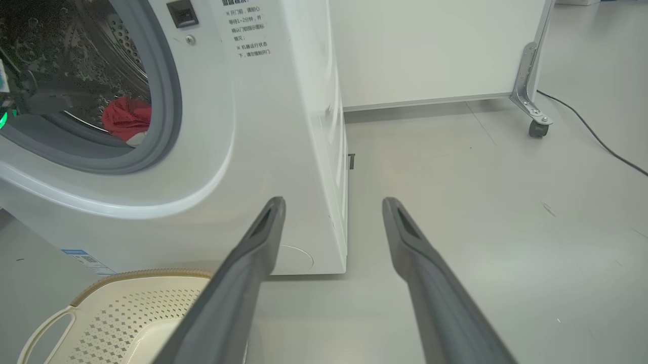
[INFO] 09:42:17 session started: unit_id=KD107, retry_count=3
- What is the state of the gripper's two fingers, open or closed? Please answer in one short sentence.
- The gripper's two fingers are open, with a gap between them.
- For the log: distance between the surface at (84,326) and the caster near (536,129), in inches?
- 43 inches
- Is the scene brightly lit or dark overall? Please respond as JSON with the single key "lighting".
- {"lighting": "brightly lit"}
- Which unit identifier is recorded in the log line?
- The unit identifier is KD107.
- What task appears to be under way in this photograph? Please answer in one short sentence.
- The task appears to be handling laundry at a washing machine.
